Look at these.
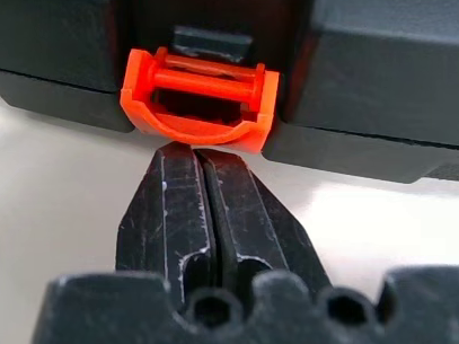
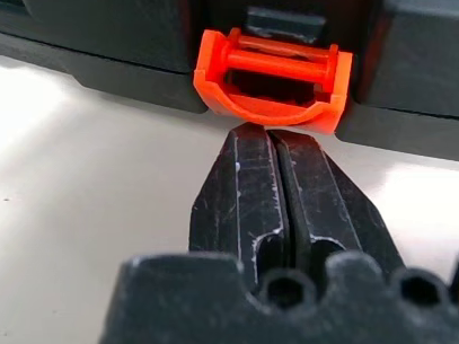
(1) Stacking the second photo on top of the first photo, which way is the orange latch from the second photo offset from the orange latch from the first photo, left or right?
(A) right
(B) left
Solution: A
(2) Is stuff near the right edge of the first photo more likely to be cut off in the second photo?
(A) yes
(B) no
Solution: A
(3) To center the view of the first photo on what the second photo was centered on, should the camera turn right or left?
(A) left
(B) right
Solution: A
